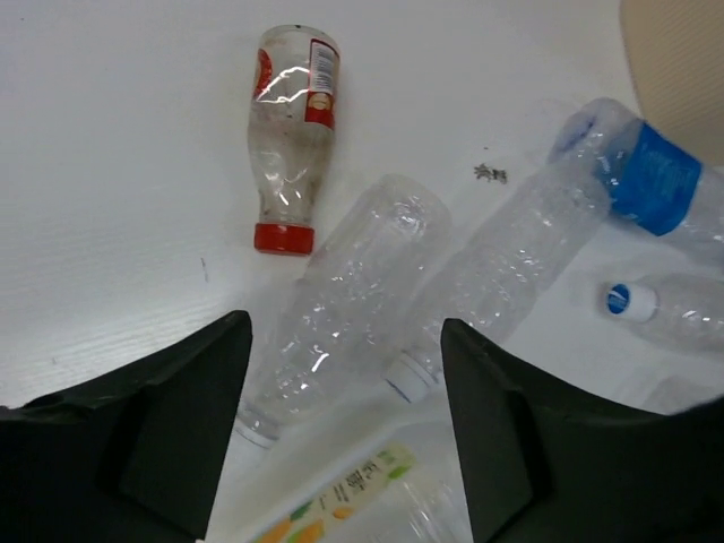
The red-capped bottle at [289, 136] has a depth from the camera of 288 millimeters.
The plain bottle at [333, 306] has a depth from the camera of 297 millimeters.
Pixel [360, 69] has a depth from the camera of 349 millimeters.
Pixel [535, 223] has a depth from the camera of 370 millimeters.
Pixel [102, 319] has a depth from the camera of 290 millimeters.
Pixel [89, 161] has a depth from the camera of 297 millimeters.
